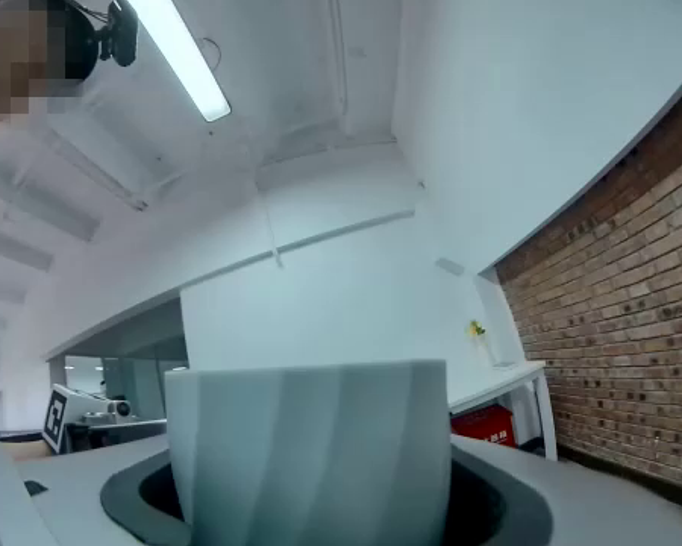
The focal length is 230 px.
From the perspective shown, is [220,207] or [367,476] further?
[220,207]

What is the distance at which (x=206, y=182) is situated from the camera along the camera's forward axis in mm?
2240

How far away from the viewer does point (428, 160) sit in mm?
1789

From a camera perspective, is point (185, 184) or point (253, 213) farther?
point (185, 184)

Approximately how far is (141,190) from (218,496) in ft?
10.548

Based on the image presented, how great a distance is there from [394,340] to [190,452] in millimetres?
1668

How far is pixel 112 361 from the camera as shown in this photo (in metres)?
2.406

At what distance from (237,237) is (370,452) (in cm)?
215.7

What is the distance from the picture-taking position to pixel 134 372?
2.386 m

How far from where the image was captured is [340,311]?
67.15 inches

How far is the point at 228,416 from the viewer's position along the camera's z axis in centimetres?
5.7

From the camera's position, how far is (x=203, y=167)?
2.196m

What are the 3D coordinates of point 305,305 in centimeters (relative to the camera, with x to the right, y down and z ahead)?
(-27.5, 25.0, 174.0)

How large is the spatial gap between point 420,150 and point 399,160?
31.3 centimetres

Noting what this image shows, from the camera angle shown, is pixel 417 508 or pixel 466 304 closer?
pixel 417 508

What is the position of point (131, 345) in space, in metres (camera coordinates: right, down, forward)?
(-2.848, 0.875, 2.275)

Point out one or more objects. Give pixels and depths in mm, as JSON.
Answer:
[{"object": "cup", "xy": [311, 504], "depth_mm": 50}]

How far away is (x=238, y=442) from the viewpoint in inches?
2.18
